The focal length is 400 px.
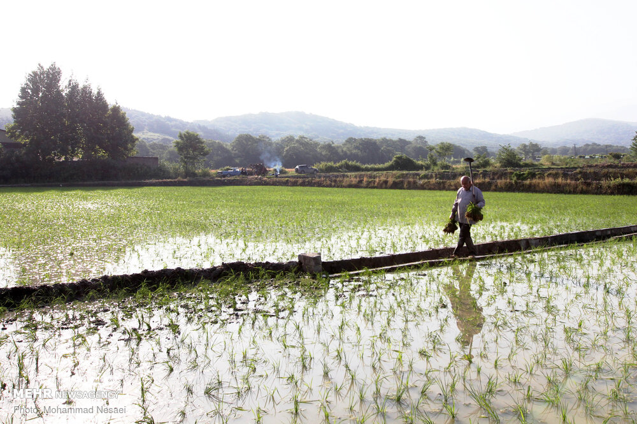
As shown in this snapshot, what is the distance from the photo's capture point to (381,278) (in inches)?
221

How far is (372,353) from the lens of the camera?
3410mm

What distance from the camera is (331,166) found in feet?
148

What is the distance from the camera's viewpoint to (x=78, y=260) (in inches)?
254

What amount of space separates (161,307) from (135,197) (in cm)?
1765

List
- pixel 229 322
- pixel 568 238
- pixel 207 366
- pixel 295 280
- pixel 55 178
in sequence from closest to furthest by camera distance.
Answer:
pixel 207 366 < pixel 229 322 < pixel 295 280 < pixel 568 238 < pixel 55 178

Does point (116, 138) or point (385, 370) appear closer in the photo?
point (385, 370)

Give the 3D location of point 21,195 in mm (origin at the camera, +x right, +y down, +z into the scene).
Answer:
(-16006, -894, 21578)

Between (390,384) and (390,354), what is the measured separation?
0.47 meters

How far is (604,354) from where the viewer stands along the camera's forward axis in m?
3.27

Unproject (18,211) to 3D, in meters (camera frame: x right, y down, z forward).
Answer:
(-10.16, -0.02, 13.52)

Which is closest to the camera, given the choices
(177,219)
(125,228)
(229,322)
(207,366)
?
(207,366)

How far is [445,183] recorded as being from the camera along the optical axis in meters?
25.6

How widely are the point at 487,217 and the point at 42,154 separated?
39.3 metres

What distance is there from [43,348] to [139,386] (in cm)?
126

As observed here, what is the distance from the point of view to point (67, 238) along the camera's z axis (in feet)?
27.5

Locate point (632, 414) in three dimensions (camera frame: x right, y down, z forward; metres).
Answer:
(1.94, 1.24, 2.46)

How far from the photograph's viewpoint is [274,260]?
6570 millimetres

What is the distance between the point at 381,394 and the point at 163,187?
30.6 m

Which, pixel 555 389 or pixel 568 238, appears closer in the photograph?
pixel 555 389

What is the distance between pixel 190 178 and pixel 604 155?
42.7 m

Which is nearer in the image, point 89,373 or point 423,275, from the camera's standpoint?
point 89,373

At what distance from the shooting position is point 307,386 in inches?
114
